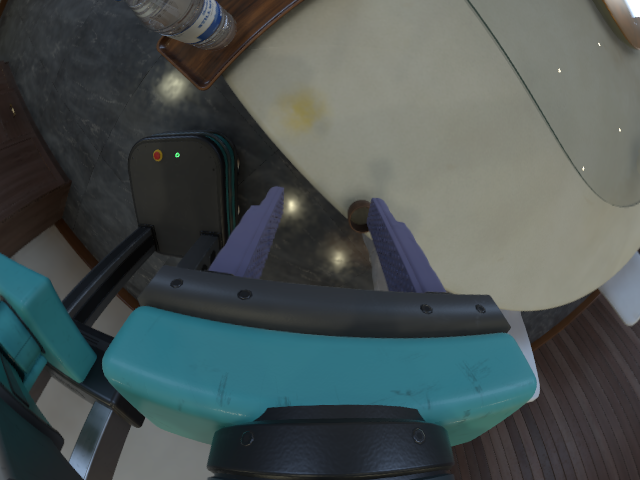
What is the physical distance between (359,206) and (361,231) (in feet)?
0.136

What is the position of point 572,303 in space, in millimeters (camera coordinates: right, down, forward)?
(2737, 688, 1623)

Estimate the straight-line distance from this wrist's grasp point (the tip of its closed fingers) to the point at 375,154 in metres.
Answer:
0.181

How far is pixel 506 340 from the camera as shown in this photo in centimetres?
6.1

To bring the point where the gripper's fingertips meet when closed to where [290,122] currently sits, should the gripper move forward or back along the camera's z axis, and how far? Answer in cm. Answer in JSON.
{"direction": "forward", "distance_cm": 11.4}

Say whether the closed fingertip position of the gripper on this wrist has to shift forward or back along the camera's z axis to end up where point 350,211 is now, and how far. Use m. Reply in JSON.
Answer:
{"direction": "forward", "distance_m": 0.157}

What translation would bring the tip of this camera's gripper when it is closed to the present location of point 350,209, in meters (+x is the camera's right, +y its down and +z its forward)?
(0.040, -0.016, 0.161)

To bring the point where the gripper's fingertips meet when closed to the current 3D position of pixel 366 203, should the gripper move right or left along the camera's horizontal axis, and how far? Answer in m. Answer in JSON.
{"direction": "right", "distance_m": 0.063}

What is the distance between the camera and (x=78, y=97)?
816mm

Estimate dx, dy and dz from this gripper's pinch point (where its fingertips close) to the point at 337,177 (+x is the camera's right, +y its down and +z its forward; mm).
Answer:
(20, -64, 154)

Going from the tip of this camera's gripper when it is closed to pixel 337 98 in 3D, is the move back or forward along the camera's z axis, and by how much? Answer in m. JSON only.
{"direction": "forward", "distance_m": 0.096}

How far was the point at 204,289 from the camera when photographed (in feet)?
0.234

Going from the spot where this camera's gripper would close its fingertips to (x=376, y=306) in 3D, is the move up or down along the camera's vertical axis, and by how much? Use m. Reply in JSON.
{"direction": "down", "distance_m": 0.050}

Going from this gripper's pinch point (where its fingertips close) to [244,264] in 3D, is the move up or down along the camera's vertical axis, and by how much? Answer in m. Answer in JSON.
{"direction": "down", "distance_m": 0.040}

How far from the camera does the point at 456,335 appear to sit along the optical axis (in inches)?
2.63

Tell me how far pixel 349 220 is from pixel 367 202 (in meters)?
0.040

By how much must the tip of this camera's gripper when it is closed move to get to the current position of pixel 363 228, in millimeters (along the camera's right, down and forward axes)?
(62, 11, 177)

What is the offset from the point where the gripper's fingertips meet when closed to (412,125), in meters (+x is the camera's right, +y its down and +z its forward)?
(0.128, -0.137, 0.110)

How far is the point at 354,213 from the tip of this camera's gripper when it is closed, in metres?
0.189
